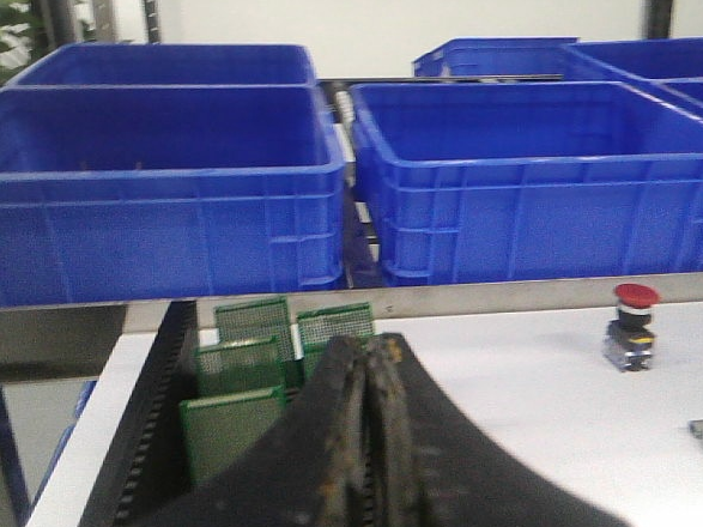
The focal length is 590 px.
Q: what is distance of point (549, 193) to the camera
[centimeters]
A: 61.4cm
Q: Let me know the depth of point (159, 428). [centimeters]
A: 34.8cm
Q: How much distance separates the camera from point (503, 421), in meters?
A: 0.490m
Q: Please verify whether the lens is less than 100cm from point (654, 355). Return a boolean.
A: True
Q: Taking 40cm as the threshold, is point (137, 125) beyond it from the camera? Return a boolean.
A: True
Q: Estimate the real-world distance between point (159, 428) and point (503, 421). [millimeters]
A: 277mm
